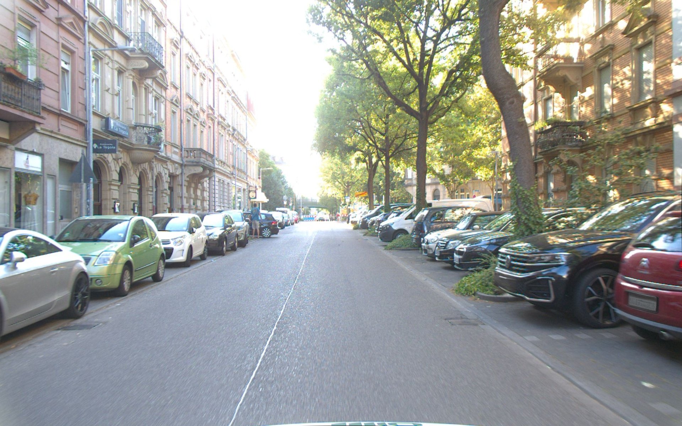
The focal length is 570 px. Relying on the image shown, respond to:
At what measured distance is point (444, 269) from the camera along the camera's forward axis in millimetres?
14745

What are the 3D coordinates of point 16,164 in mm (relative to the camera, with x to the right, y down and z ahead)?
(-9701, -1273, 16829)

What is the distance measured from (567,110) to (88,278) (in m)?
22.5

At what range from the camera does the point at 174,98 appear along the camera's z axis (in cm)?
3383

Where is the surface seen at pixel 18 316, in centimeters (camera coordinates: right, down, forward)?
(-388, 120, 678)

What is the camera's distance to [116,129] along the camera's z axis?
24.3 metres

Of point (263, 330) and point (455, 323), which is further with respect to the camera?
point (455, 323)

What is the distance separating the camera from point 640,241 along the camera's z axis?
624 cm

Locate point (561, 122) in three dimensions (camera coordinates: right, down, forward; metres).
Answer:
(8.95, -3.46, 23.89)

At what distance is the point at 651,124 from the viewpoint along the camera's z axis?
18714 millimetres

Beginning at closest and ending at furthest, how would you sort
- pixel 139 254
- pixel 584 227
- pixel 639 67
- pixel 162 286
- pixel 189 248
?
pixel 584 227 < pixel 139 254 < pixel 162 286 < pixel 189 248 < pixel 639 67

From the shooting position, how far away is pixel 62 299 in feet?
25.8

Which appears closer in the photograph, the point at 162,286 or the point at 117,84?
the point at 162,286

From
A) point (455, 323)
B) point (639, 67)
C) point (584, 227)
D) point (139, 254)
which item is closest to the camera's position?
point (455, 323)

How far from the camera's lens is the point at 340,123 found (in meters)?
31.5

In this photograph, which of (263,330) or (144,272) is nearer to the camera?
(263,330)

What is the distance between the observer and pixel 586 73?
2381cm

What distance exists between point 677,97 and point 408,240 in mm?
10207

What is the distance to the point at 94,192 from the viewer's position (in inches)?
948

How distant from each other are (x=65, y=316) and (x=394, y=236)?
1758 centimetres

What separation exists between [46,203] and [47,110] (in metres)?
2.90

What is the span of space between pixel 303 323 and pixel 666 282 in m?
4.43

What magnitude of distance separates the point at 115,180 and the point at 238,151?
115 ft
